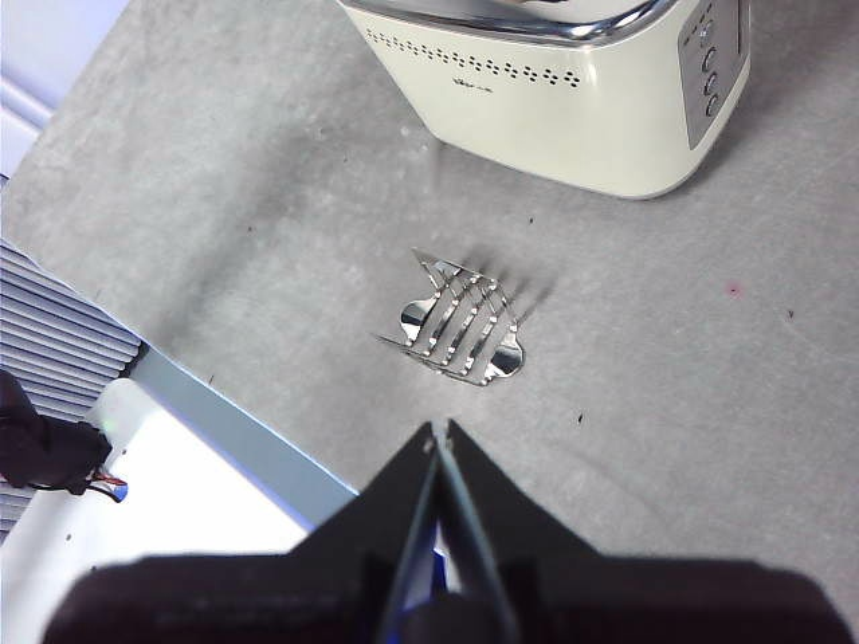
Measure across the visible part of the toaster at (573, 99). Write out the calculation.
True size: about 23.7 cm
Edge pixels: (408, 99), (737, 99)
Size in pixels = 737 - 408 = 329 px
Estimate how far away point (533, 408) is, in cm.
43.5
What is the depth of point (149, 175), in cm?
72.5
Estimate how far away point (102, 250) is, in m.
0.713
